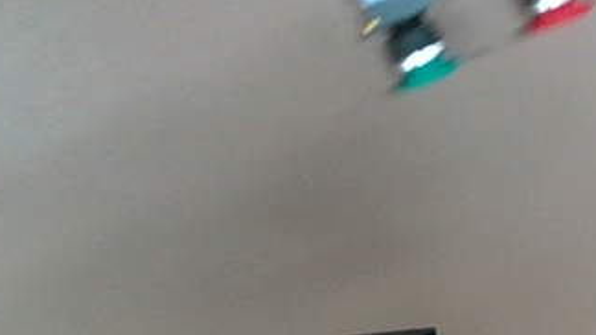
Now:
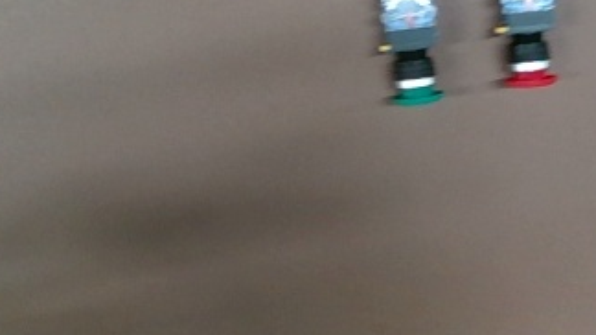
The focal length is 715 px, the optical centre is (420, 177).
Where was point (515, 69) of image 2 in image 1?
[538, 7]
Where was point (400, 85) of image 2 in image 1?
[404, 66]
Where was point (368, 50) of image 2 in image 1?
[355, 35]
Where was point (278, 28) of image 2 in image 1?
[244, 39]
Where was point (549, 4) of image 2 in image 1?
out of view
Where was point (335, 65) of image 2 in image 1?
[322, 63]
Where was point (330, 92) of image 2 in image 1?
[325, 98]
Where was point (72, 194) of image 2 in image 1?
[74, 290]
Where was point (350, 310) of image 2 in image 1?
out of view
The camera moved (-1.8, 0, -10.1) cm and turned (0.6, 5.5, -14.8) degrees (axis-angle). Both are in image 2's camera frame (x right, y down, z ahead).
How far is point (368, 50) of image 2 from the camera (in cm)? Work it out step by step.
Match in image 1: (355, 35)
Lens distortion: small
With the camera's turn undone = (355, 35) rotated by (-0.6, -5.5, 14.8) degrees = (324, 20)
Parallax in x = 324 − 368 = -44 px
Pixels from centre = 324 − 420 = -96 px
Depth = (focal length × move right − pixels from centre × move ahead) ÷ parallax = (715 × (-1.8) − (-96) × (-10.1)) ÷ (-44) = (-1287 − 969.6) ÷ (-44) = -2256.6 ÷ (-44) = 51.3 cm
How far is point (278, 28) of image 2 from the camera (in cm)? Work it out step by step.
Match in image 1: (244, 39)
Lens distortion: small
With the camera's turn undone = (244, 39) rotated by (-0.6, -5.5, 14.8) degrees = (212, -7)
Parallax in x = 212 − 278 = -66 px
Pixels from centre = 212 − 420 = -208 px
Depth = (focal length × move right − pixels from centre × move ahead) ÷ parallax = (715 × (-1.8) − (-208) × (-10.1)) ÷ (-66) = (-1287 − 2100.8) ÷ (-66) = -3387.8 ÷ (-66) = 51.3 cm
